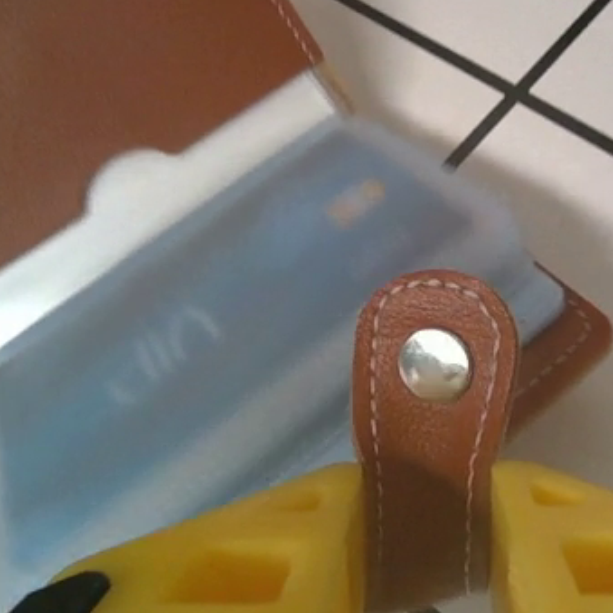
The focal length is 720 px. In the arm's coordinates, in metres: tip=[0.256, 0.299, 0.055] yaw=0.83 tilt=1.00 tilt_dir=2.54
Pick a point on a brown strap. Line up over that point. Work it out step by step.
Brown strap: pixel (427, 454)
Going straight down, the gripper lands at: (429, 500)
Offset right in the image ≈ 0.002 m
Offset up in the image ≈ 0.003 m
Image right, in the arm's axes = (cos(yaw), sin(yaw)) = (cos(0.83), sin(0.83)) = (0.675, 0.738)
Image up, in the arm's axes = (-sin(yaw), cos(yaw)) = (-0.738, 0.675)
Move = offset right · image right + offset up · image up = 0.002 · (0.675, 0.738) + 0.003 · (-0.738, 0.675) = (-0.001, 0.004) m
New position = tip + move = (0.256, 0.299) + (-0.001, 0.004) = (0.255, 0.303) m
Distance to move = √((-0.001)² + 0.004²) = 0.004 m
Lined up before the move (within 0.02 m)? 0.004 < 0.02, so yes
